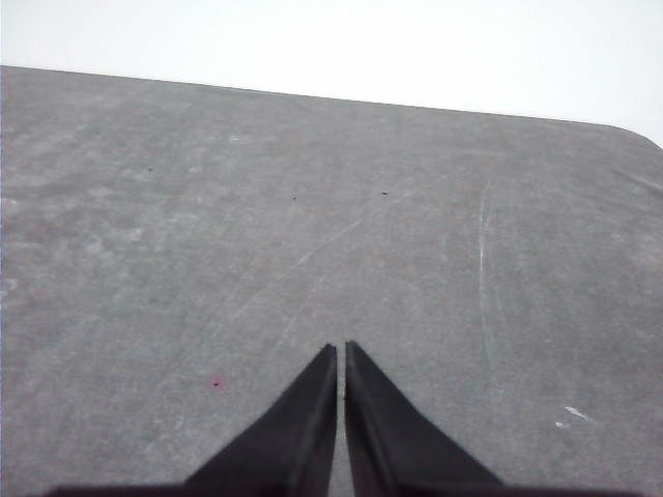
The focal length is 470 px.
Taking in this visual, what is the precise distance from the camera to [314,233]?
38.3 centimetres

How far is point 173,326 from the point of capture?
0.283m

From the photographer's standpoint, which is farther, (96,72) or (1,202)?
(96,72)

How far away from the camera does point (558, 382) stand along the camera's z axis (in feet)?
0.894

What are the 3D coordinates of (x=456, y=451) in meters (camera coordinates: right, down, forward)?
(0.018, 0.033, 0.075)

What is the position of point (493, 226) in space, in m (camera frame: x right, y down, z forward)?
(0.136, -0.019, 0.418)

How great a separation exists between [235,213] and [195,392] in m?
0.185

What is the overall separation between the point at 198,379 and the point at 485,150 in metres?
0.447

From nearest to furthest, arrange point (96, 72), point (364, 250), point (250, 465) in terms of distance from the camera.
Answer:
point (250, 465)
point (364, 250)
point (96, 72)

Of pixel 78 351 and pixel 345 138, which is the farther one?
pixel 345 138

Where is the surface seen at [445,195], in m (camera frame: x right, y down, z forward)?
(0.104, -0.051, 0.460)

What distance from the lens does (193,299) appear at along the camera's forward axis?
11.98 inches

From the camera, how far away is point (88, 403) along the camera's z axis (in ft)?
0.771

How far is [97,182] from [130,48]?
0.351m

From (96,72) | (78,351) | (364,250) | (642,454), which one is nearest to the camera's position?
(642,454)

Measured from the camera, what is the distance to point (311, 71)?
680mm

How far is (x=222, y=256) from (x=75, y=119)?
327 mm

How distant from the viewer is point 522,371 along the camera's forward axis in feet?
0.909

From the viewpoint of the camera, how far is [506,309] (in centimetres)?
32.3

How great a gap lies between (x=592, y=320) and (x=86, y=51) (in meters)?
0.727

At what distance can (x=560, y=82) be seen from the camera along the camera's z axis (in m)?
0.669

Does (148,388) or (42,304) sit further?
(42,304)

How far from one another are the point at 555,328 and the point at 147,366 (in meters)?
0.253
